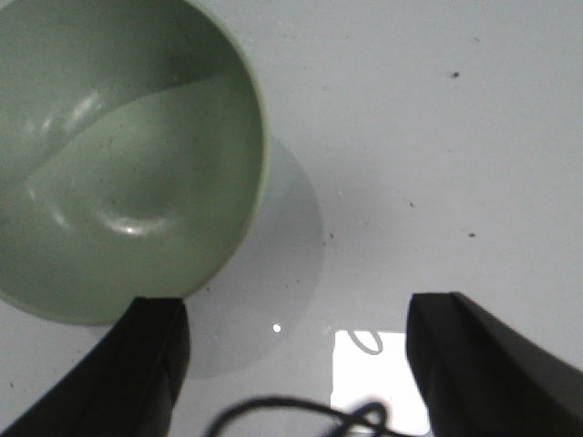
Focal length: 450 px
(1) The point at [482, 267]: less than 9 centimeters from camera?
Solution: No.
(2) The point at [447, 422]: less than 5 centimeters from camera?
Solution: No.
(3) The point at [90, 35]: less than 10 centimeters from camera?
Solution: No.
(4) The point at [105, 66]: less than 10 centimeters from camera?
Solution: No.
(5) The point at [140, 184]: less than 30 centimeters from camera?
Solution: Yes.
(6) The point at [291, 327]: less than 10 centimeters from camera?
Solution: No.
